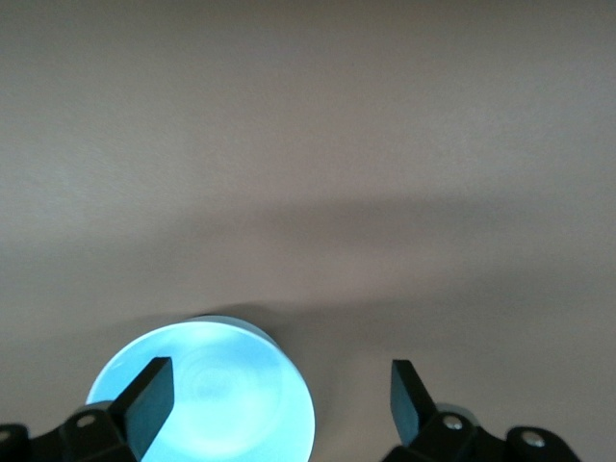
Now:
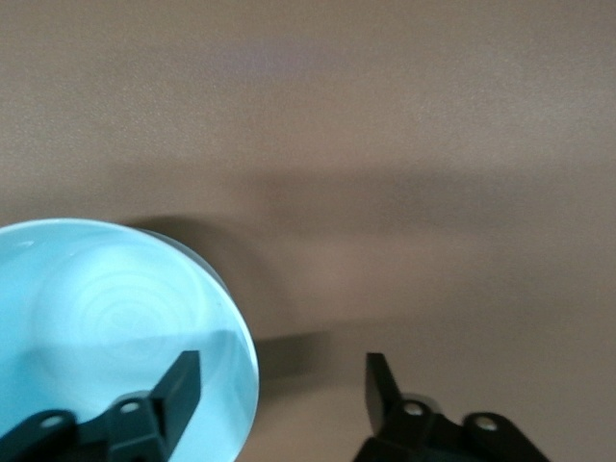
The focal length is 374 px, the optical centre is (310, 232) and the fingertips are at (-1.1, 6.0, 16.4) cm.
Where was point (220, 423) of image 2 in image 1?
[292, 439]
